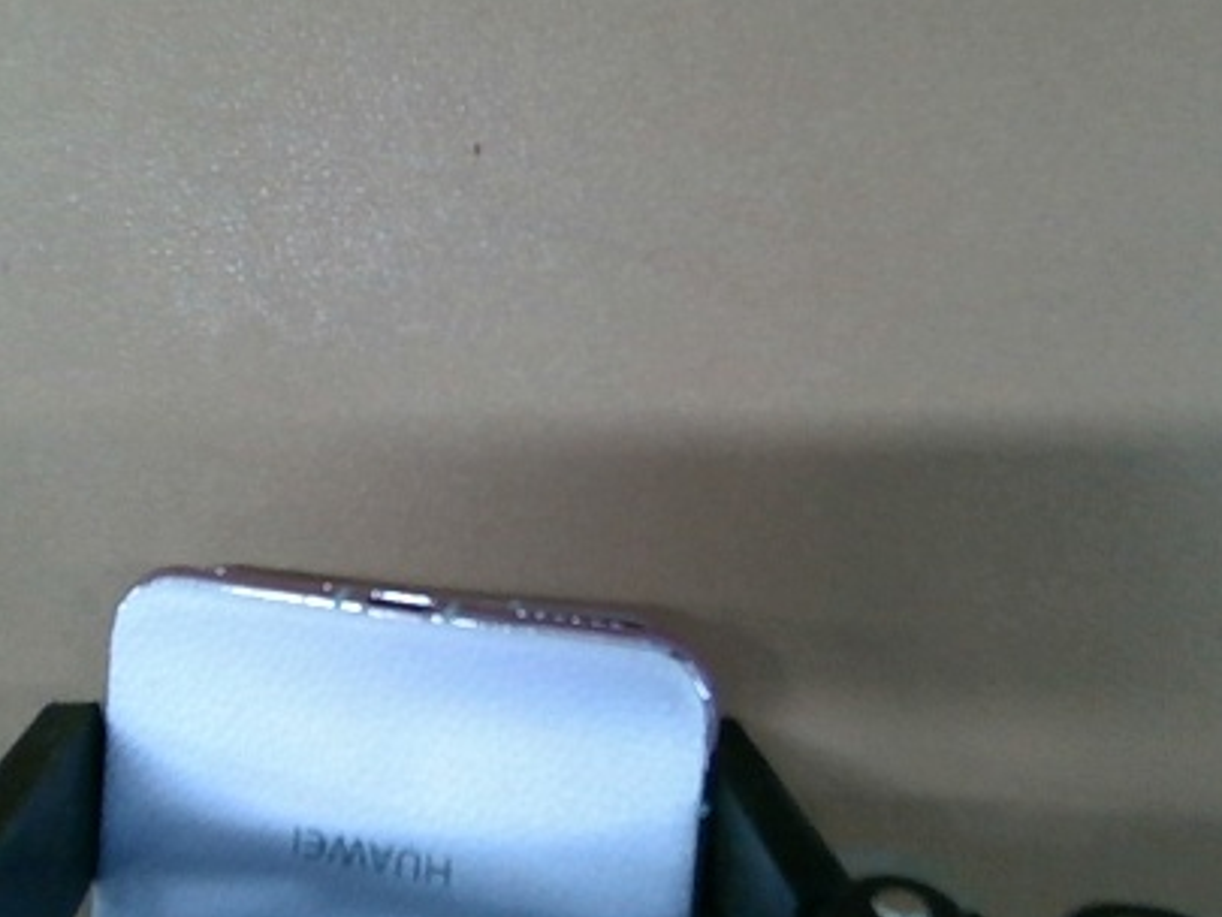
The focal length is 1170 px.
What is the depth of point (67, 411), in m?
0.160
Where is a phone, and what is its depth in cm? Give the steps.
Position in the image: (399, 812)
Edge pixels: (103, 802), (696, 840)
Apparent size = sqrt((696 - 103)^2 + (840 - 802)^2) = 594 px
Actual size ≈ 7.0 cm
Depth = focal length * actual size / apparent size = 1170 * 7.0 / 594 = 13.8 cm
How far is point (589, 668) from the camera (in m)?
0.131
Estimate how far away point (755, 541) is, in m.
0.148
